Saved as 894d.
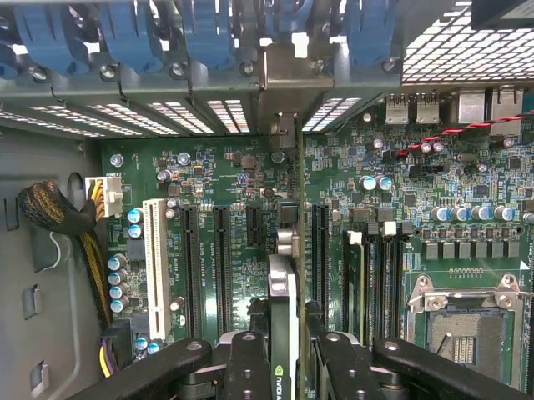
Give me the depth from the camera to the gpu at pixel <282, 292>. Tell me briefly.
Depth: 13.6 cm.

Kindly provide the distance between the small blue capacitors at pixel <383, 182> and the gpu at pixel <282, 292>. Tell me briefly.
About 10.5 cm apart.

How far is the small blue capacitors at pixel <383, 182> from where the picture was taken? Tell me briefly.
I'd say 20.1 cm.

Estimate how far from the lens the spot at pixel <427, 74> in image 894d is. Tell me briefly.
I'd say 15.6 cm.

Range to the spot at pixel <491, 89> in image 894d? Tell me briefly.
17.4 cm or so.

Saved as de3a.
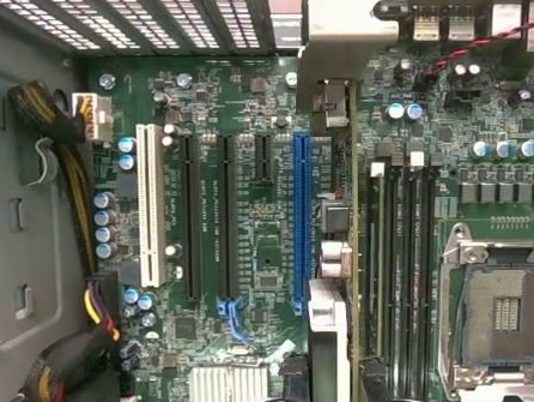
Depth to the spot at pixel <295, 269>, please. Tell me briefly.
26.1 cm.

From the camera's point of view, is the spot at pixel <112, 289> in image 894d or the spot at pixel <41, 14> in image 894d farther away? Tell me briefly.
Farther: the spot at pixel <112, 289> in image 894d

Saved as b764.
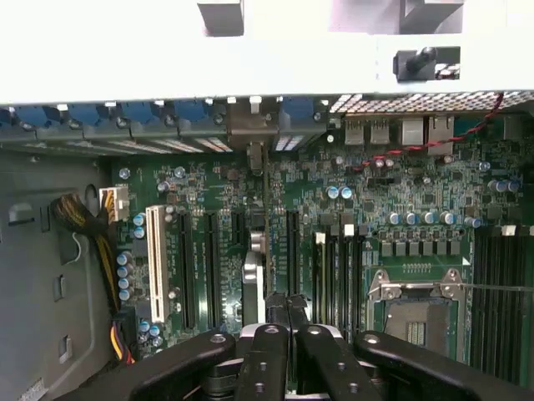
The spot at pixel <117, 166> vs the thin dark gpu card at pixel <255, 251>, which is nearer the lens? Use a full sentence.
The nearer one is the thin dark gpu card at pixel <255, 251>.

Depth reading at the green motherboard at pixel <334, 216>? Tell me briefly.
Depth: 25.0 cm.

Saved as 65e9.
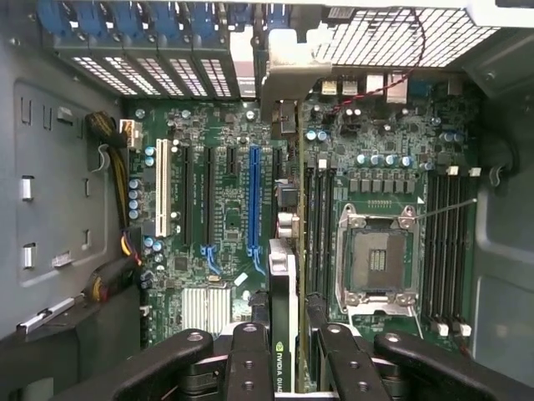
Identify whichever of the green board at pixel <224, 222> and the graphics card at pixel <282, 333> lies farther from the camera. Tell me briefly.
The green board is farther.

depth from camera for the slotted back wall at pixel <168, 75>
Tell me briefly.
Depth: 23.6 cm.

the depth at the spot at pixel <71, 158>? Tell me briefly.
Depth: 22.6 cm.

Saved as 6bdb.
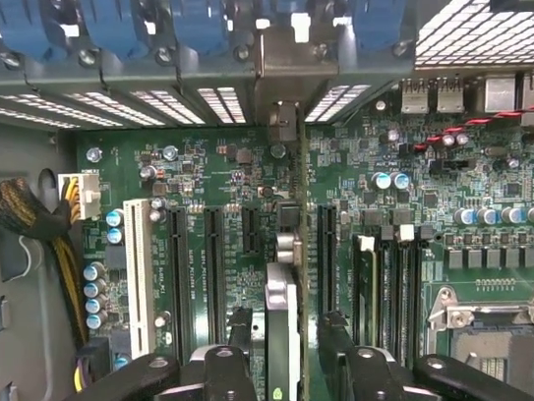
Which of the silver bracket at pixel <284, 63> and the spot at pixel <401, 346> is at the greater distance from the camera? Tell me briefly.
The spot at pixel <401, 346> is the more distant one.

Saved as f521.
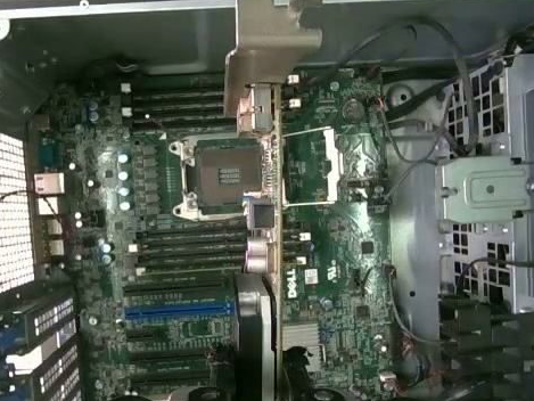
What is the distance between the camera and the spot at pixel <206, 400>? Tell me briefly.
Around 10.3 cm.

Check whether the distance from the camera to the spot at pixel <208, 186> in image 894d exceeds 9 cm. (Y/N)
Y

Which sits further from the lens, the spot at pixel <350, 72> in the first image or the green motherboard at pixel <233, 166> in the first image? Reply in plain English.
Farther: the green motherboard at pixel <233, 166> in the first image

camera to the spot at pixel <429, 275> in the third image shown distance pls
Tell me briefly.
Somewhere near 25.3 cm.

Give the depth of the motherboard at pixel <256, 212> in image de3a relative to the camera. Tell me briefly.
26.4 cm or so.

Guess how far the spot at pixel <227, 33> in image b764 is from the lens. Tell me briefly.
Around 25.6 cm.

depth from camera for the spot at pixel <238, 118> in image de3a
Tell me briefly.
26.4 cm or so.

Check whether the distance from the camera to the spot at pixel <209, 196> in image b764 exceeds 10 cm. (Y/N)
Y

